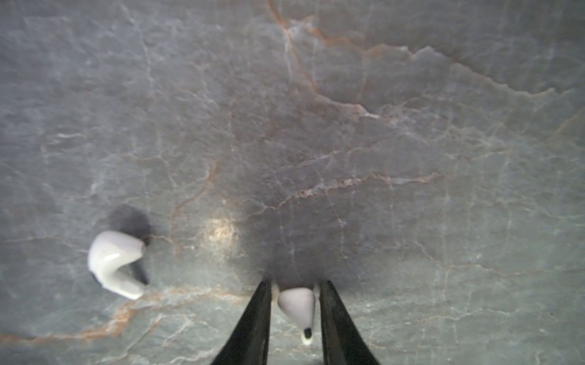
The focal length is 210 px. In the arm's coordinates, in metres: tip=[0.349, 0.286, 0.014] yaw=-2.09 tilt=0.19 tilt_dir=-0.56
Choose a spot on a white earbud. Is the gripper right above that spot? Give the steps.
White earbud: pixel (295, 304)
Going straight down, the gripper lands at: (293, 292)
Gap right in the image ≈ 0.001 m
Gap up in the image ≈ -0.003 m
Image right, in the arm's axes = (cos(yaw), sin(yaw)) = (cos(-2.09), sin(-2.09)) = (-0.496, -0.868)
Image up, in the arm's axes = (-sin(yaw), cos(yaw)) = (0.868, -0.496)
Move = gap right × image right + gap up × image up = 0.001 × (-0.496, -0.868) + (-0.003) × (0.868, -0.496) = (-0.003, 0.001) m
Target = tip + move = (0.349, 0.286) + (-0.003, 0.001) = (0.346, 0.287) m
Distance to move = √((-0.003)² + 0.001²) = 0.003 m
Lined up (within 0.02 m)? 0.003 < 0.02, so yes
